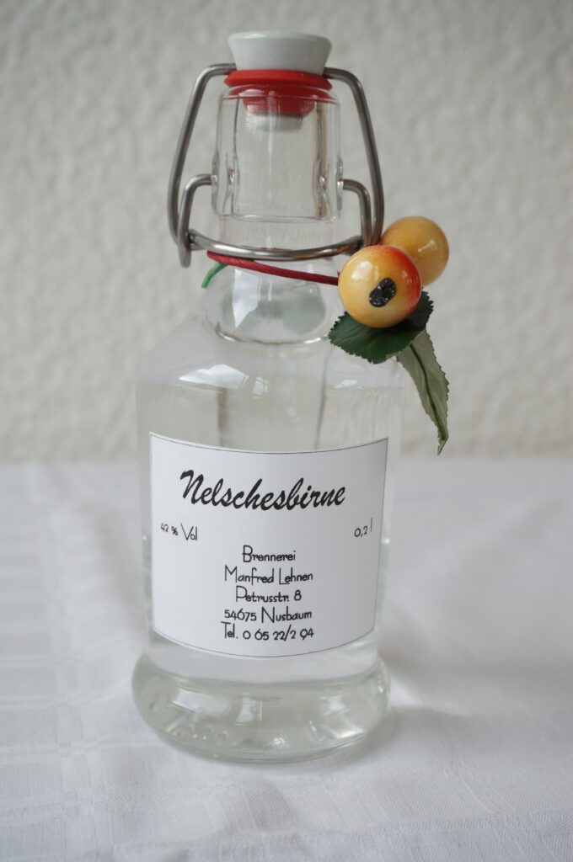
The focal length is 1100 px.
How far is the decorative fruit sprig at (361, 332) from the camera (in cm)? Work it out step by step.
Endpoints: (208, 251), (447, 422)
Physical size ≈ 7.0 cm
Size in pixels = √((447 − 208)² + (422 − 251)²) = 294 px
Depth = focal length × physical size ÷ size in pixels = 1100 × 7.0 ÷ 294 = 26.2 cm
